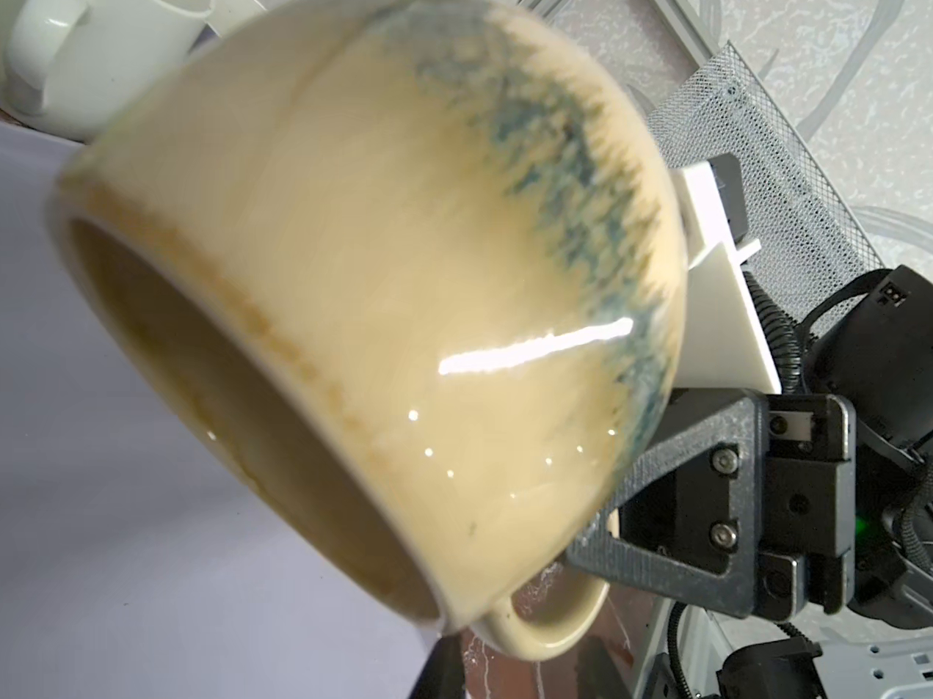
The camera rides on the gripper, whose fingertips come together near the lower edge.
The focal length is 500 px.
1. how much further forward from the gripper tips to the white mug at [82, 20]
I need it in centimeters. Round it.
approximately 20 cm
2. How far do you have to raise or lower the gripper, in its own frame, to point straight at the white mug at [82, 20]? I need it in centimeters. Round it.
12 cm up
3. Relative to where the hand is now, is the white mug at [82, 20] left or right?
left
